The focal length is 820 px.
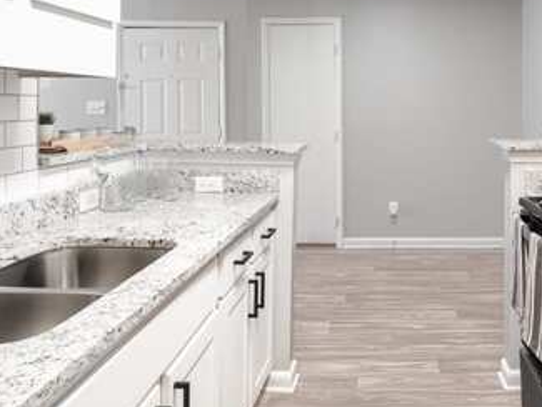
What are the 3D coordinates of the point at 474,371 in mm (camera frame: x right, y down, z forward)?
(931, 768, 3894)

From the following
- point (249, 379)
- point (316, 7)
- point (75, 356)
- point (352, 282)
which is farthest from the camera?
point (316, 7)

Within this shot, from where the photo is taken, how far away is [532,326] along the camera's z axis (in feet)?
9.17

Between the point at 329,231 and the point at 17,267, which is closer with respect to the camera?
the point at 17,267

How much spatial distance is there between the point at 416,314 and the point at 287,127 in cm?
278

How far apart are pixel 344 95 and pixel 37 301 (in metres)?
5.87

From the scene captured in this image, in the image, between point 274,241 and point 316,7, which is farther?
point 316,7

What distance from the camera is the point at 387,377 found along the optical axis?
3784 mm

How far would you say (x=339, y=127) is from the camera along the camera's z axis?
7286 mm

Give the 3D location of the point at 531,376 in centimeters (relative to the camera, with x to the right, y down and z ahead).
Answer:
(92, 61, 302)

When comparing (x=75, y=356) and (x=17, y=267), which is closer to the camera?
(x=75, y=356)

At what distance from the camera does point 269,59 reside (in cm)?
727

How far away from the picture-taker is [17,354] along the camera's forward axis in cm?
115

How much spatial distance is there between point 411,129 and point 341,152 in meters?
0.64

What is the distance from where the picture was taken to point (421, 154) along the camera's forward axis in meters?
7.27

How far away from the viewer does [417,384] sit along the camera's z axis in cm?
370

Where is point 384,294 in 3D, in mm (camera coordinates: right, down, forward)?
(742, 595, 5504)

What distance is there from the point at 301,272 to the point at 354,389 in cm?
263

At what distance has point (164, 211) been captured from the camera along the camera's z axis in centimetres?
288

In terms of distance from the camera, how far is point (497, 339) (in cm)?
441

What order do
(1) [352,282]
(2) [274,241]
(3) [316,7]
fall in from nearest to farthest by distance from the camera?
(2) [274,241] → (1) [352,282] → (3) [316,7]

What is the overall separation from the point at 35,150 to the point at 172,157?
121 cm

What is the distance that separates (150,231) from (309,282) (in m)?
3.60
